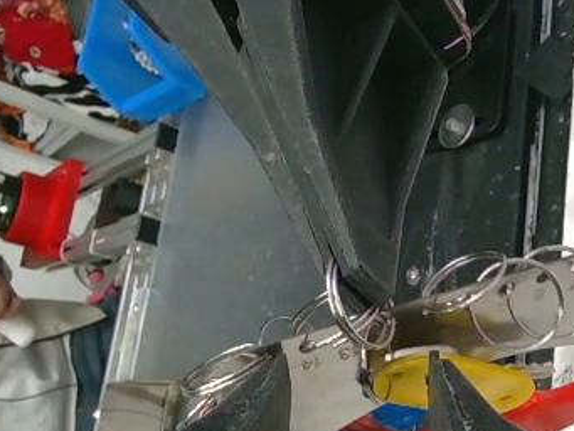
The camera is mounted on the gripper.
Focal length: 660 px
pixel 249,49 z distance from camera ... 0.153 m.
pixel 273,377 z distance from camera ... 0.130 m.
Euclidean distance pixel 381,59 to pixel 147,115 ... 0.690 m.
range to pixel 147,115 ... 0.839 m.
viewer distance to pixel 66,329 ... 1.105 m.
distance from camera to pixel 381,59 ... 0.179 m.
